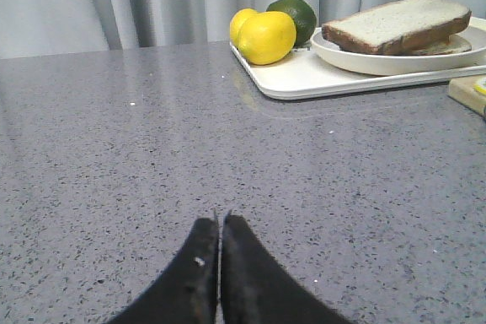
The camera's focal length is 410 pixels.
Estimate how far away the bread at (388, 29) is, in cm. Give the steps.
Physical span ≈ 14.5 cm
Edges: (338, 44), (467, 7)
Span in the image = √((467 − 338)² + (44 − 7)²) = 134 px
Distance = focal length × physical span ÷ span in the image = 410 × 14.5 ÷ 134 = 44.4 cm
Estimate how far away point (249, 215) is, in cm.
24.4
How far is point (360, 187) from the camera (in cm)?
25.8
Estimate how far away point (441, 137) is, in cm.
30.6
